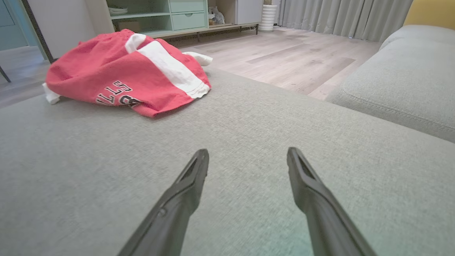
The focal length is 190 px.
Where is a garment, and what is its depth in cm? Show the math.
Pixel: (124, 68)
Edges: (63, 55), (209, 90)
Span in pixels = √((209 - 63)² + (90 - 55)²) = 150 px
Physical span ≈ 21.8 cm
Distance from the camera = focal length · physical span / span in pixels = 190 · 21.8 / 150 = 27.6 cm
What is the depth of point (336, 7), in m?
2.905
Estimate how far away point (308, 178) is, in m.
0.082
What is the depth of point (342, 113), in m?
0.285
